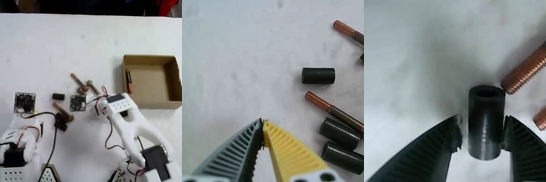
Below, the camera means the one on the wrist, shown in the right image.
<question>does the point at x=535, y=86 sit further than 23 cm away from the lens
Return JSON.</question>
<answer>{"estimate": false}</answer>
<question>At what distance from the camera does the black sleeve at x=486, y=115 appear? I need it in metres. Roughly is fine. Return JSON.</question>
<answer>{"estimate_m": 0.11}</answer>
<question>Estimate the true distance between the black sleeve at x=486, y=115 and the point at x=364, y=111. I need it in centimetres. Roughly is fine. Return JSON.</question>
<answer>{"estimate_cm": 6}</answer>
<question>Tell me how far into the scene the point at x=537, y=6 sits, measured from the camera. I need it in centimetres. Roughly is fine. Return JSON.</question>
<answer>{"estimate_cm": 11}</answer>
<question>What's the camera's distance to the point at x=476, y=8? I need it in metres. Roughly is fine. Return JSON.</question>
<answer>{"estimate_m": 0.11}</answer>
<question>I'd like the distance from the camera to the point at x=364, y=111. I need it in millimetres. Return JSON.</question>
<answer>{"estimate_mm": 120}</answer>
